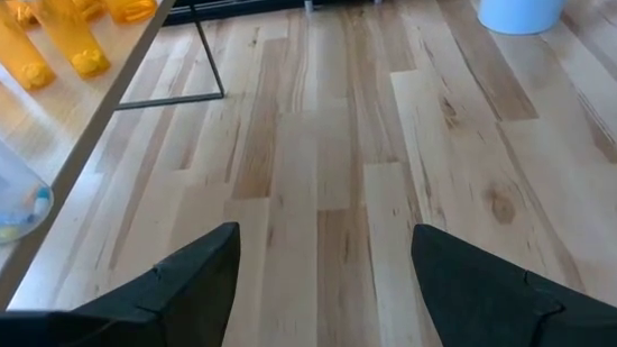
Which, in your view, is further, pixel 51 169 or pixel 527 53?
pixel 527 53

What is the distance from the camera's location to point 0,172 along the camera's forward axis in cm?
14.9

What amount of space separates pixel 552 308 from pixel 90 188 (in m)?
0.425

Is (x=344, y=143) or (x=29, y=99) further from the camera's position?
(x=344, y=143)

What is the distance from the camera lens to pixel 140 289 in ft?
0.212

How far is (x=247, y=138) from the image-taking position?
0.401 metres

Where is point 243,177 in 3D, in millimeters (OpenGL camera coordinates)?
(-65, -4, -363)

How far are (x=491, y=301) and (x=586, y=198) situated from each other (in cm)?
29.6

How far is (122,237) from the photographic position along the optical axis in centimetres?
33.5

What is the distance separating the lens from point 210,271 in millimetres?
77

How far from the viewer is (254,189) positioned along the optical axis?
351mm

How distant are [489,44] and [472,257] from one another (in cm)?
45.1

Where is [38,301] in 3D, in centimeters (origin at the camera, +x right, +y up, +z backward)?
(-23.2, -11.0, -30.3)

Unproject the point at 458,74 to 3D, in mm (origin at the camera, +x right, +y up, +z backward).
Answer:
(172, 114, -421)

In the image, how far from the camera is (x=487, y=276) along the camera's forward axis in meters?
0.073

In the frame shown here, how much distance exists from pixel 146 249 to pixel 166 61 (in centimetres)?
32.6

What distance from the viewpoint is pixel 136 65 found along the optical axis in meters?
0.263

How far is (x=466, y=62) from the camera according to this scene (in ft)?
1.427

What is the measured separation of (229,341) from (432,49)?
1.321 ft

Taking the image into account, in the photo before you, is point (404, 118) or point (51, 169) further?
point (404, 118)

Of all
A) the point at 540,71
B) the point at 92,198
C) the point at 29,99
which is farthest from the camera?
the point at 540,71

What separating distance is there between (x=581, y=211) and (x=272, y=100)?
32.3cm

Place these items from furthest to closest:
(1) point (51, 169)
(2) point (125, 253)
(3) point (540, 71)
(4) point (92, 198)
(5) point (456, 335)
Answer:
1. (3) point (540, 71)
2. (4) point (92, 198)
3. (2) point (125, 253)
4. (1) point (51, 169)
5. (5) point (456, 335)
